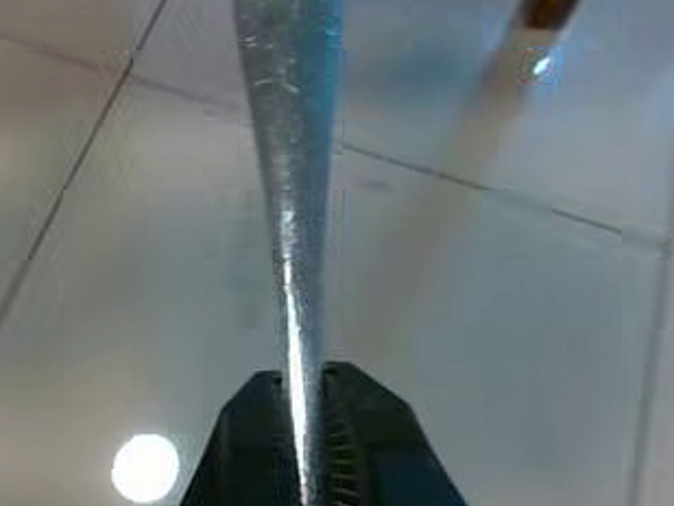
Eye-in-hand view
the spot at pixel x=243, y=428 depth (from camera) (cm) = 9
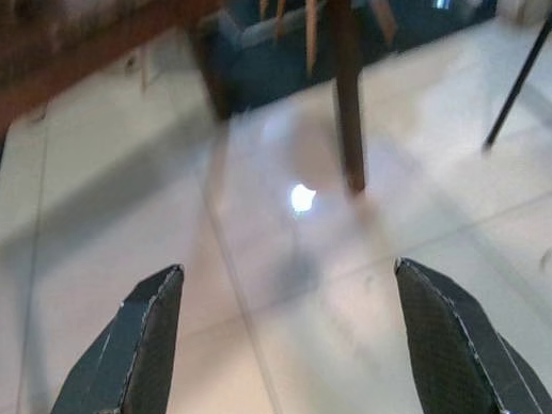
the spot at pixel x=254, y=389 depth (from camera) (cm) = 88
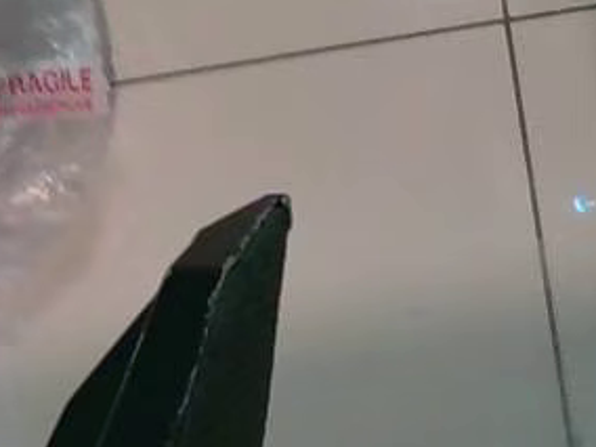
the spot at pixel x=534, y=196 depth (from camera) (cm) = 61
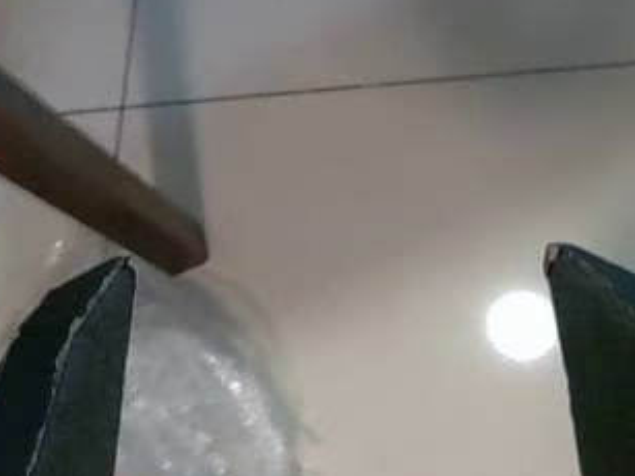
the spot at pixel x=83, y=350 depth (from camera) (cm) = 9
